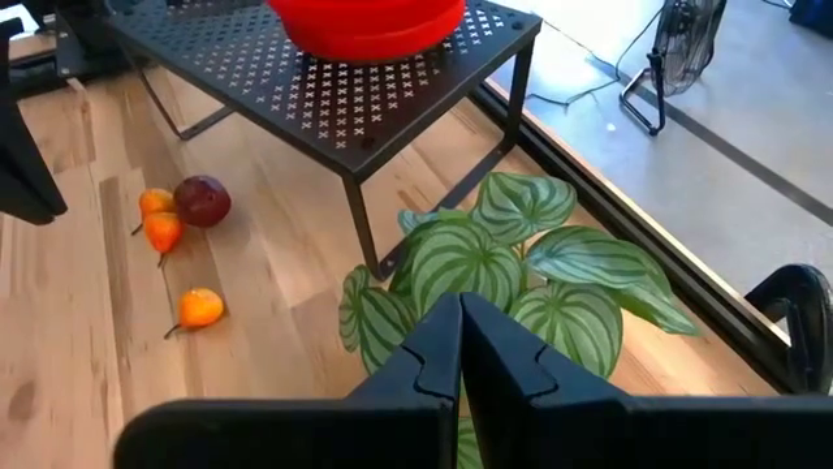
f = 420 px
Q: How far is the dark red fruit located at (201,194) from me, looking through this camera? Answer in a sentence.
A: It's roughly 14.7 in from the lens.
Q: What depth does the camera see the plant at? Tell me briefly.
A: Roughly 7.8 in from the viewpoint.
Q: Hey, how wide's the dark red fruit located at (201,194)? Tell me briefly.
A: Probably around 1.9 in.
